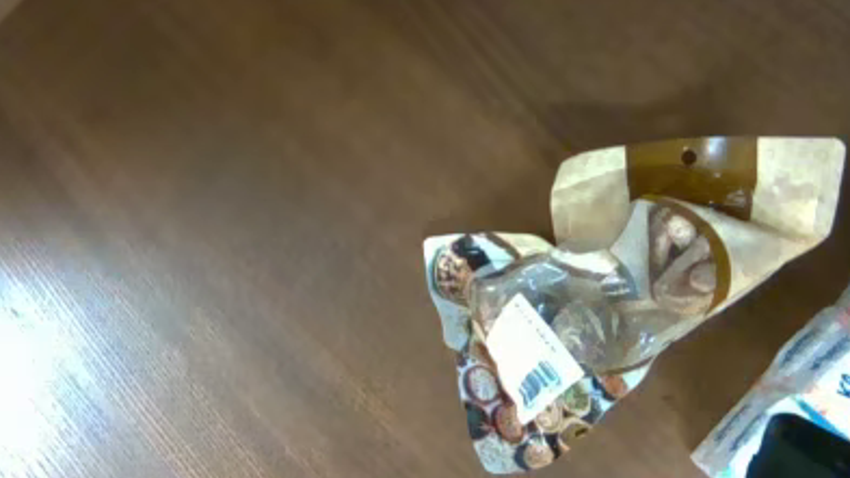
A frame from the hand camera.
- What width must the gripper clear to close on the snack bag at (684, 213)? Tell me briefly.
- For the snack bag at (684, 213), the width is 104 millimetres.
